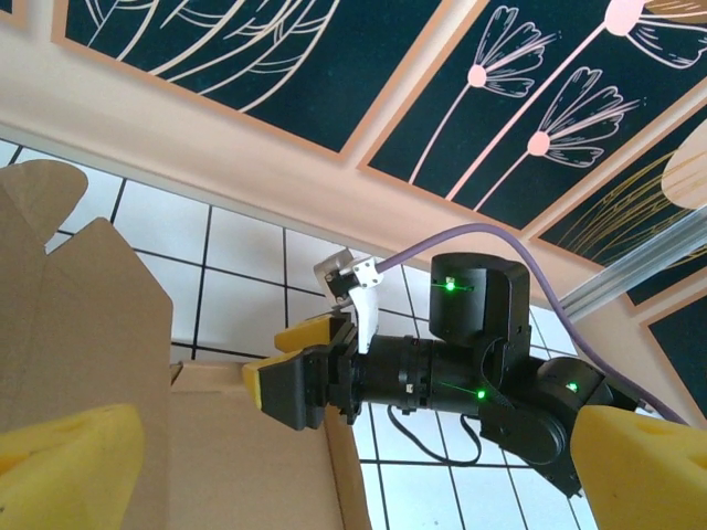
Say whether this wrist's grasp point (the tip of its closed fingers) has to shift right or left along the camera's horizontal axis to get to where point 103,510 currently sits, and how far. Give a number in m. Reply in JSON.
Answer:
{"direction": "left", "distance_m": 0.048}

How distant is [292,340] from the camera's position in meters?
0.419

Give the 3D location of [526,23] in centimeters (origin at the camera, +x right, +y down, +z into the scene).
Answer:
(18.5, -25.8, 45.8)

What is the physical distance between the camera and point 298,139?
1.760 ft

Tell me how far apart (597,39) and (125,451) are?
1.915ft

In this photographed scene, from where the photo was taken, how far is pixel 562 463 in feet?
0.894

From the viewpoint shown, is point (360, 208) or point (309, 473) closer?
point (309, 473)

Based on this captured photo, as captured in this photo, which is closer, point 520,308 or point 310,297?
point 520,308

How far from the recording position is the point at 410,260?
2.308 feet

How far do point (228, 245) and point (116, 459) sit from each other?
1.489 ft

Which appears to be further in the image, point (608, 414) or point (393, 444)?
point (393, 444)

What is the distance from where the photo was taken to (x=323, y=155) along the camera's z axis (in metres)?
0.558

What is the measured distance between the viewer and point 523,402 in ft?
0.937

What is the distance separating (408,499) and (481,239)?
0.428 metres

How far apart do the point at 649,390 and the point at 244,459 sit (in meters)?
0.726

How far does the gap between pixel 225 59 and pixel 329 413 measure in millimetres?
382

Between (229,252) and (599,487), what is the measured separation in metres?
0.476

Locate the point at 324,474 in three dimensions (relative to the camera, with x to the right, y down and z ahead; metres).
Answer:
(-0.026, 0.199, 0.418)

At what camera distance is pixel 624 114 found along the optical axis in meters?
0.565

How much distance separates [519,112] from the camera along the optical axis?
0.543m

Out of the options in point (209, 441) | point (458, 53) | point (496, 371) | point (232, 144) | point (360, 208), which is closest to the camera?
point (496, 371)

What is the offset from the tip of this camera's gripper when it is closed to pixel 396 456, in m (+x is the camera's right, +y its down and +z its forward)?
(0.047, 0.171, 0.378)

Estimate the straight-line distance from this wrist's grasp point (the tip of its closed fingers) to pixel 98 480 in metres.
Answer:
0.050

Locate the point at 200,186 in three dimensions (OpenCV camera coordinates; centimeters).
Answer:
(-19.2, -10.4, 55.5)

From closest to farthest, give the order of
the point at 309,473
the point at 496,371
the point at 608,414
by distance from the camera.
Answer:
the point at 608,414
the point at 496,371
the point at 309,473

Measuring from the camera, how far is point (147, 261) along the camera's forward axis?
0.453 m

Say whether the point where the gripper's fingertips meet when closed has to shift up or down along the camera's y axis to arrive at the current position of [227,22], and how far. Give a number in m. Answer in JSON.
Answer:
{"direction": "up", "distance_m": 0.274}
